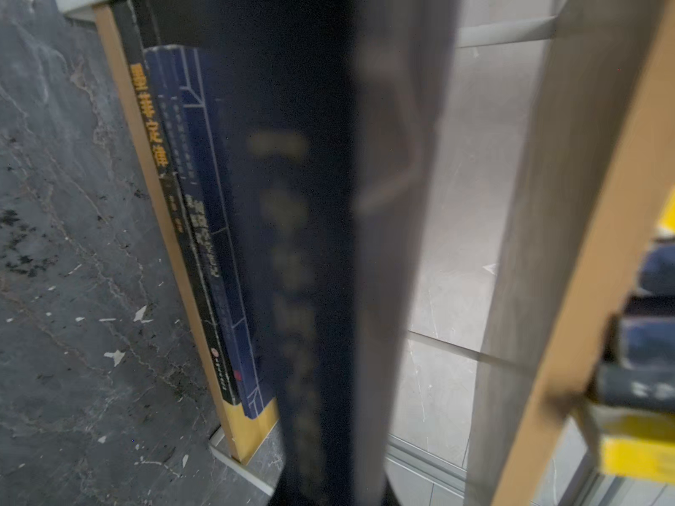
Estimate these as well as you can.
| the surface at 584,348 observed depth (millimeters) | 75 |
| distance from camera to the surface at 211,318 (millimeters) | 160 |
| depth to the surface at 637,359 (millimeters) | 68 |
